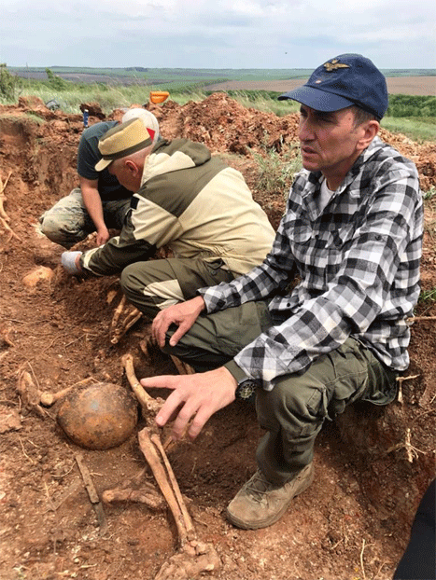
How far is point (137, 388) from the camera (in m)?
2.94
